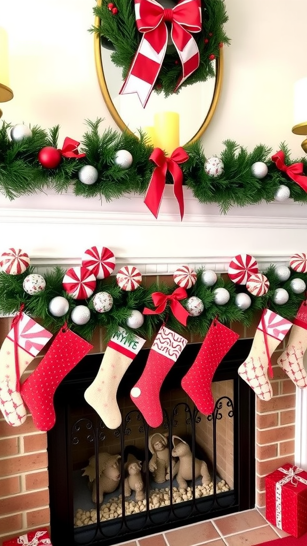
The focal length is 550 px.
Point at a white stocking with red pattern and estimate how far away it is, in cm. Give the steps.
Position in the image: (264, 353)
Endpoints: (255, 393), (275, 313)
Apparent size = √((275 - 255)² + (393 - 313)²) = 82 px
Actual size ≈ 37.9 cm
Depth = focal length · actual size / apparent size = 550 · 37.9 / 82 = 254.2 cm
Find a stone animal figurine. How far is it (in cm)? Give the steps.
Position in the image: (159, 457)
Endpoints: (158, 432), (160, 482)
Apparent size = √((160 - 158)² + (482 - 432)²) = 50 px
Actual size ≈ 26.1 cm
Depth = focal length · actual size / apparent size = 550 · 26.1 / 50 = 287.1 cm
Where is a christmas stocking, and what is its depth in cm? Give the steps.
Position in the image: (51, 376)
Endpoints: (33, 422), (72, 332)
Apparent size = √((72 - 33)² + (422 - 332)²) = 98 px
Actual size ≈ 39.2 cm
Depth = focal length · actual size / apparent size = 550 · 39.2 / 98 = 220.0 cm
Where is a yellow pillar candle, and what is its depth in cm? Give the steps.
Position in the image: (167, 130)
Endpoints: (166, 112), (169, 154)
Apparent size = √((169 - 166)² + (154 - 112)²) = 42 px
Actual size ≈ 18.4 cm
Depth = focal length · actual size / apparent size = 550 · 18.4 / 42 = 241.0 cm
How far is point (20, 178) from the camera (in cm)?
206.5
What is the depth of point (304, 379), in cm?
263.6
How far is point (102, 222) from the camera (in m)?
2.328
